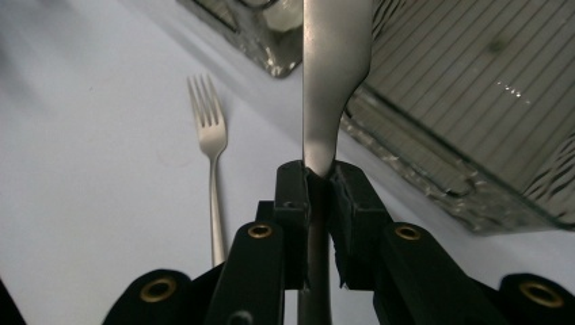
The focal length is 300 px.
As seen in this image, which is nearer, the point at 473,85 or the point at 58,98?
the point at 473,85

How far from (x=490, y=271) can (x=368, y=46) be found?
0.170m

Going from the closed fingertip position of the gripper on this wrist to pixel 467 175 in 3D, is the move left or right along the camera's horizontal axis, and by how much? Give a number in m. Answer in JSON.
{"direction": "right", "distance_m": 0.078}

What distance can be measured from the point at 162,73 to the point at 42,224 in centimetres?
15.7

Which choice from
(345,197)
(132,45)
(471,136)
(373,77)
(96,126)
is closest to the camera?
(345,197)

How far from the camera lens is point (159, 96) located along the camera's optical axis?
256 millimetres

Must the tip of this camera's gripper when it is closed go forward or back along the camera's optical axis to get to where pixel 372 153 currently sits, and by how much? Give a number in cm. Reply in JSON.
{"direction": "forward", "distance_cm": 10.0}

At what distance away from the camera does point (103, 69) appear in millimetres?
275

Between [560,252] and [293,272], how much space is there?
194 millimetres

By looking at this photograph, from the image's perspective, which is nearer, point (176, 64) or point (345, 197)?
point (345, 197)

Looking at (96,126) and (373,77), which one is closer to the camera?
(373,77)

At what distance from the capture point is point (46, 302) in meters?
0.216

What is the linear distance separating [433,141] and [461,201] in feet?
0.166

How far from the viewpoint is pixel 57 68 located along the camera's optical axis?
285mm

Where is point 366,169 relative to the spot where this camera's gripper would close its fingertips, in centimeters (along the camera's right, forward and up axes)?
(4.8, 9.7, 0.1)

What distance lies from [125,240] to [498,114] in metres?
0.289

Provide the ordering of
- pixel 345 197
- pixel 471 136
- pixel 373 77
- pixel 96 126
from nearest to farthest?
pixel 345 197, pixel 471 136, pixel 373 77, pixel 96 126

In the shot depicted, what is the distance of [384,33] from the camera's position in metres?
0.240

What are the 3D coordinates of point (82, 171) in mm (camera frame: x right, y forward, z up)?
(-172, 246, -7)

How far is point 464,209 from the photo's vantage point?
17.2cm

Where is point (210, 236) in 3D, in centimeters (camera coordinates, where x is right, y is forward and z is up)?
(-5.5, 21.2, -5.3)

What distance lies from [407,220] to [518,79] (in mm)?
135

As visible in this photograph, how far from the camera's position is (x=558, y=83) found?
209 mm

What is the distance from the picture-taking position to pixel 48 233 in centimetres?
23.3

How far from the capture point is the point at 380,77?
0.754 feet

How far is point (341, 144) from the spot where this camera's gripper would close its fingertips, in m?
0.112

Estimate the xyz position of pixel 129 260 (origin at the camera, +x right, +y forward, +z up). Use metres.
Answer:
(-0.116, 0.216, -0.073)
